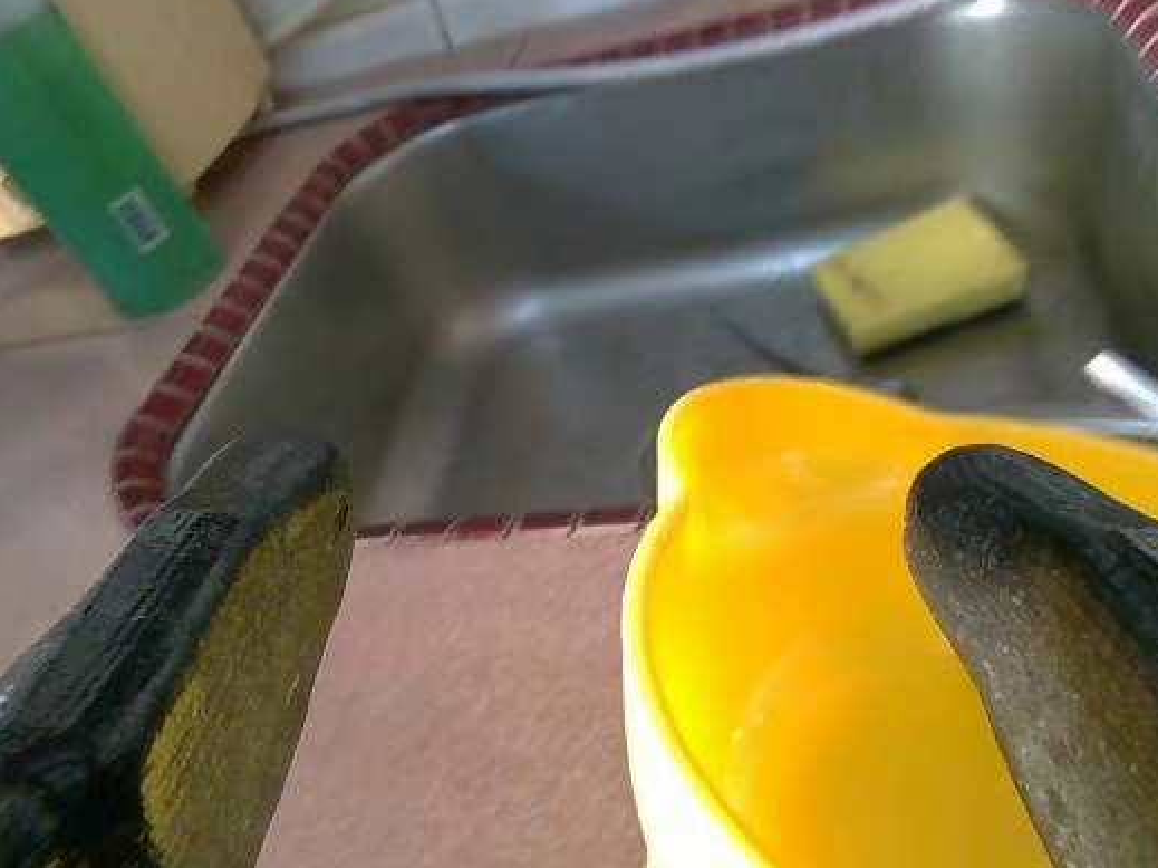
- I'd like the real length of the yellow sponge, please. In millimeters, please.
- 95 millimeters
- Camera-to-yellow sponge range (millimeters)?
- 471 millimeters
